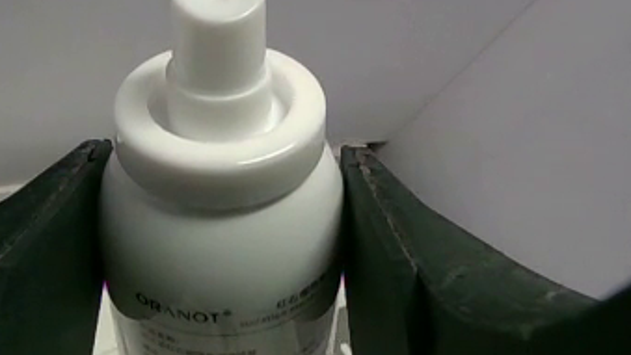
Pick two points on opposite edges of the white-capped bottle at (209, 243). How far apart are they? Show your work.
True span ≈ 3.9 cm
Edges: (103, 243), (337, 243)
Apparent span = 337 - 103 = 234 px
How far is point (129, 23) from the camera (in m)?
0.39
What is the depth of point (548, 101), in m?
0.61
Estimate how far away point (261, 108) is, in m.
0.11
